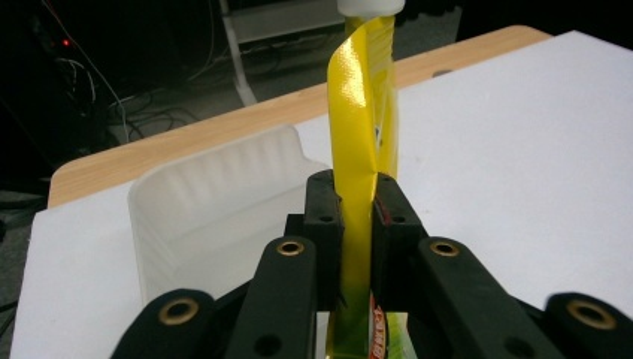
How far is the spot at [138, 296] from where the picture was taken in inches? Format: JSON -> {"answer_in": 10.1}
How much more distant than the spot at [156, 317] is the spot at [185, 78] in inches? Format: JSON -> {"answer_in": 61.0}
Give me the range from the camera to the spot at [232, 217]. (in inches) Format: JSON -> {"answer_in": 9.1}
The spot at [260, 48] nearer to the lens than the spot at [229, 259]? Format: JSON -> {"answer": false}
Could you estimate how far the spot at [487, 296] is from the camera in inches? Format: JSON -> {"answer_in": 2.2}
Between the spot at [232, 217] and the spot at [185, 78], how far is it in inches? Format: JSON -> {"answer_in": 62.4}
